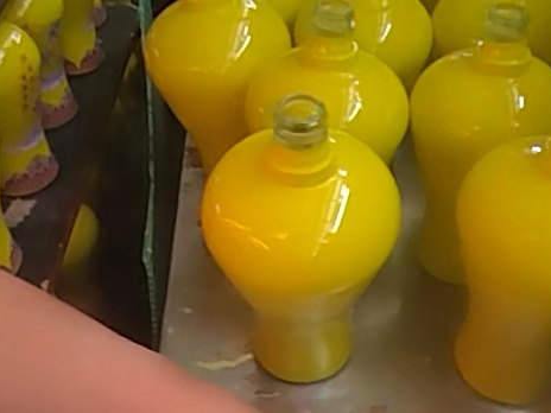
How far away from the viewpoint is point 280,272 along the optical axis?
0.363 meters

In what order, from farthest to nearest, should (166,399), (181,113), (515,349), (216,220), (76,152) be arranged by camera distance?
(76,152)
(181,113)
(515,349)
(216,220)
(166,399)

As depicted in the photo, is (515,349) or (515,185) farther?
(515,349)

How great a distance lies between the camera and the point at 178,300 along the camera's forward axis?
1.744 ft

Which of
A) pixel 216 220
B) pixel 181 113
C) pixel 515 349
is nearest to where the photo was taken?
pixel 216 220

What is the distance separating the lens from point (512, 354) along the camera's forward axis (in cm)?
43.1

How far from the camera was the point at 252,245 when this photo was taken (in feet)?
1.202

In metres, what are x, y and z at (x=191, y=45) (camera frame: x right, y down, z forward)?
(-0.059, -0.113, 0.489)

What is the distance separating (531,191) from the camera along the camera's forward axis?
1.170 feet

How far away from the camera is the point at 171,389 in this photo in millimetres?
340

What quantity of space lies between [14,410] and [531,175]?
0.953ft

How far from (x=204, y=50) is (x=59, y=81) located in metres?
0.355

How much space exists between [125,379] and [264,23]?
28.7cm

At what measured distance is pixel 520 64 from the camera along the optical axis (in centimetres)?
43.0

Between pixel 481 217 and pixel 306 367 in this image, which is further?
pixel 306 367

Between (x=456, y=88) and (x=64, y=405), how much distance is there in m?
0.295

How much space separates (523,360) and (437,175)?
0.452ft

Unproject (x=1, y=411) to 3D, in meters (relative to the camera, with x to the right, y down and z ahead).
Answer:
(-0.138, 0.103, 0.357)

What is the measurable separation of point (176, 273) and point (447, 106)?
0.826 ft

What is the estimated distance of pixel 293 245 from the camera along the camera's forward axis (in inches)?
14.28

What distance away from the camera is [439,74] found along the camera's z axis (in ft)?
1.503

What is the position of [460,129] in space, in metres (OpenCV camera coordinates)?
(0.120, -0.050, 0.447)
